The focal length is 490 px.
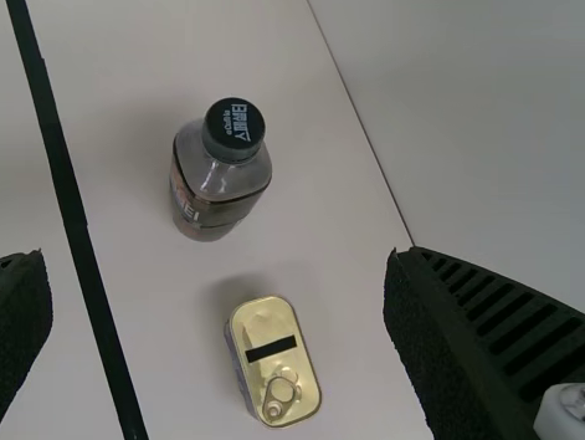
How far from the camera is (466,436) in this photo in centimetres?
7.6

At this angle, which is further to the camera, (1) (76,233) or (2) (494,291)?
(1) (76,233)

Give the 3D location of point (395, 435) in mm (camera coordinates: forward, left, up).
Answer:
(442, -92, -194)

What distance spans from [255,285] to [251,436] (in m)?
0.130

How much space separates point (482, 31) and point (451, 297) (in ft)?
1.135

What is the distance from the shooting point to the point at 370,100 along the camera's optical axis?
1.718 ft

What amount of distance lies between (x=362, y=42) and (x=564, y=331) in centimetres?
47.6

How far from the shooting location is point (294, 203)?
0.489 m

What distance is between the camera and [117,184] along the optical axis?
441mm

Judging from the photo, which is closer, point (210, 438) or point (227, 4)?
point (210, 438)

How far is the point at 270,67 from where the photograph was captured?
534 millimetres

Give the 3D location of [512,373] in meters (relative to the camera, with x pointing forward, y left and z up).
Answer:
(0.077, -0.034, -0.024)

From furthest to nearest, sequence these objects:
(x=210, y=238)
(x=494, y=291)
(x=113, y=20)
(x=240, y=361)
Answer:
(x=113, y=20), (x=210, y=238), (x=240, y=361), (x=494, y=291)

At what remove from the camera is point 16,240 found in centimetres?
39.9

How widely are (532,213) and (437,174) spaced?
0.330ft

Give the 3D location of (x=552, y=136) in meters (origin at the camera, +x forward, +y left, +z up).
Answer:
(0.354, -0.180, 0.058)

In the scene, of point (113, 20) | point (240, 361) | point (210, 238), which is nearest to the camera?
point (240, 361)

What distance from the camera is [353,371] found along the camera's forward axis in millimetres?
450

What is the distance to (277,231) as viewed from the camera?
18.64 inches

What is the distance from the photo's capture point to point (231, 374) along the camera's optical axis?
417 mm

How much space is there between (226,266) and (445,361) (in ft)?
1.226

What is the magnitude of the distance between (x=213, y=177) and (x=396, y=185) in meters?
0.250
